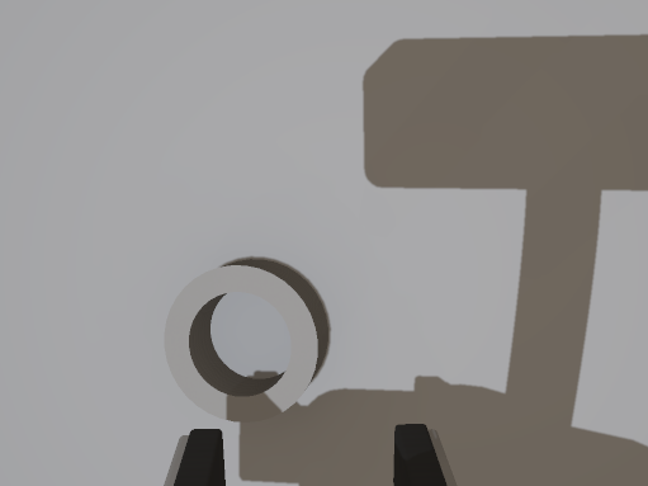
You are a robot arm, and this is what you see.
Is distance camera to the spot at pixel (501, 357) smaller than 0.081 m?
no
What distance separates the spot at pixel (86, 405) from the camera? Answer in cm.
It's about 22 cm away.
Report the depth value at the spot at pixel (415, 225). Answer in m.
Looks like 0.19 m.
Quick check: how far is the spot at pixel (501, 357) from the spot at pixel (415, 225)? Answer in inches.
approx 2 in
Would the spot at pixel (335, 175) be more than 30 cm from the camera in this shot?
no
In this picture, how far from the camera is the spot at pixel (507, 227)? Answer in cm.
Around 19 cm.
